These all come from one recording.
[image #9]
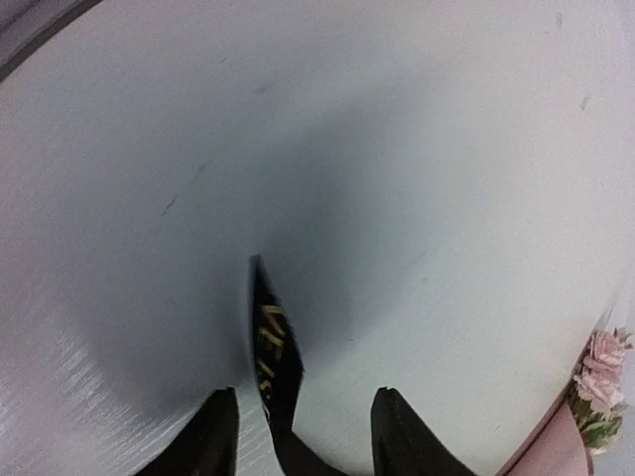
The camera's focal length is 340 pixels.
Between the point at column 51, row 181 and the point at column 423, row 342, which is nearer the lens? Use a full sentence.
Depth-wise, of the point at column 423, row 342 and the point at column 51, row 181, the nearer is the point at column 51, row 181.

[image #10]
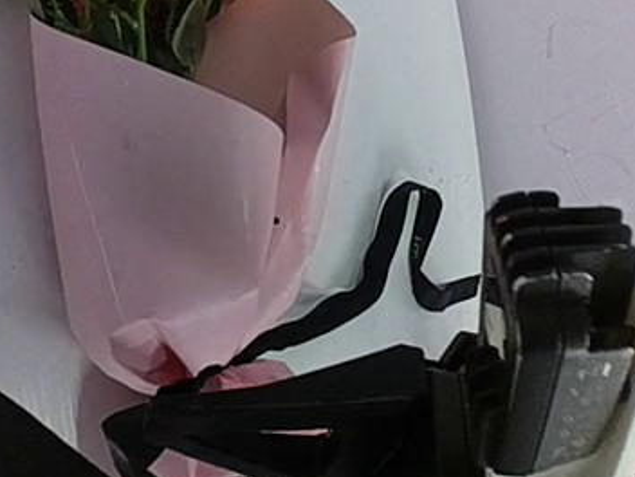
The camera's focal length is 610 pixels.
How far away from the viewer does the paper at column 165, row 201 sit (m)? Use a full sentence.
The distance from the camera to the paper at column 165, row 201 is 0.225 metres.

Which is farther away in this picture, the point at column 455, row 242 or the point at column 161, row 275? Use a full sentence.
Measured from the camera, the farther of the point at column 455, row 242 and the point at column 161, row 275 is the point at column 455, row 242.

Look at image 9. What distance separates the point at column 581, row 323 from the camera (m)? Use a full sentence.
The scene depth at the point at column 581, row 323 is 0.253 metres.

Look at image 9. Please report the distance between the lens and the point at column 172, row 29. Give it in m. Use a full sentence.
The distance from the camera to the point at column 172, row 29 is 0.073 metres.

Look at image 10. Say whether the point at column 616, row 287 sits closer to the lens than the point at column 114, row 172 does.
yes

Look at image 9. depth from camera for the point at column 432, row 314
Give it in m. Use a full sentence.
Judging by eye, the point at column 432, row 314 is 0.136 metres from the camera.

